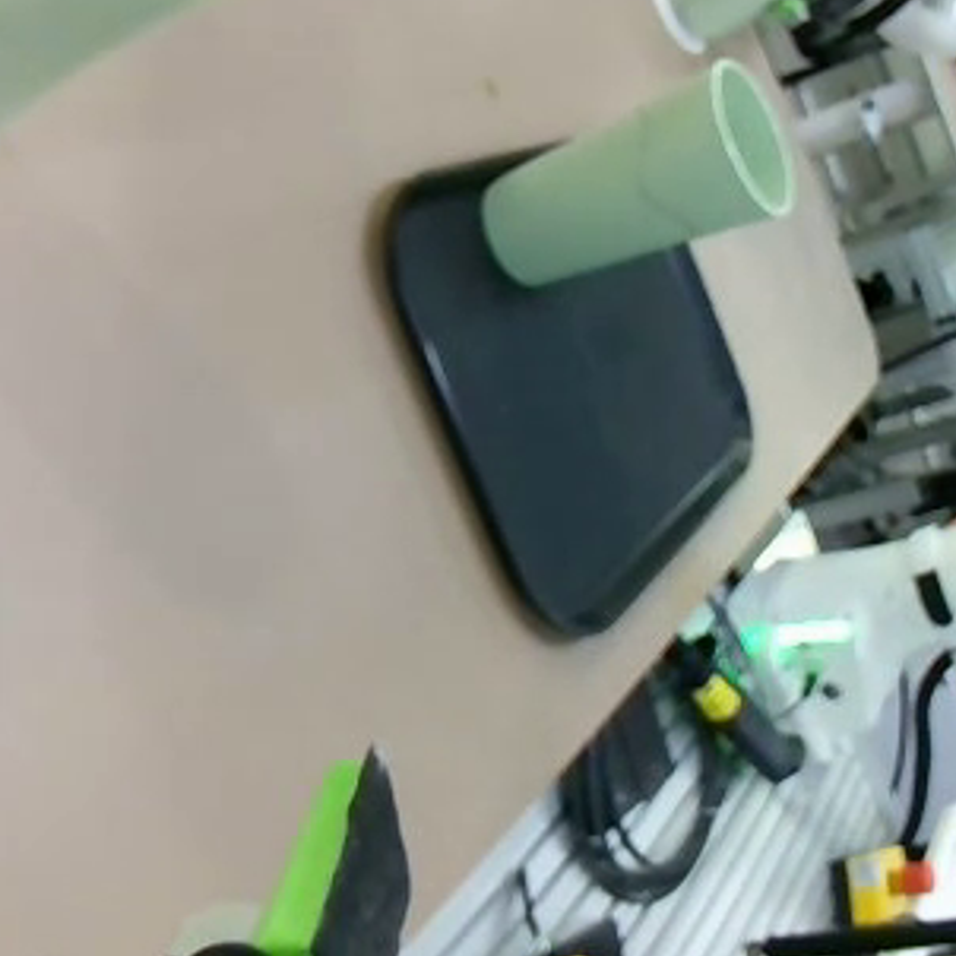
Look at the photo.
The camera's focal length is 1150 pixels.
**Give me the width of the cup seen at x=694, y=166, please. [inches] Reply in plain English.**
I'd estimate 2.7 in.

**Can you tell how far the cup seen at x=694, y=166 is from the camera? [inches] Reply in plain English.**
Depth: 22.2 in.

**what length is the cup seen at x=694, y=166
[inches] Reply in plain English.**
Estimated 6.9 in.

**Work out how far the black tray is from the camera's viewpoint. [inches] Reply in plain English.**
Somewhere near 27.3 in.

